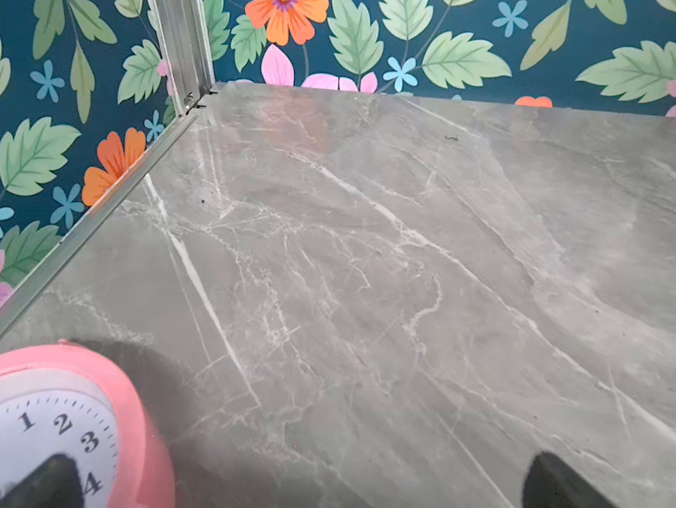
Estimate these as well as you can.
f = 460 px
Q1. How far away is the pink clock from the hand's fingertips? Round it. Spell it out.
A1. thirteen centimetres

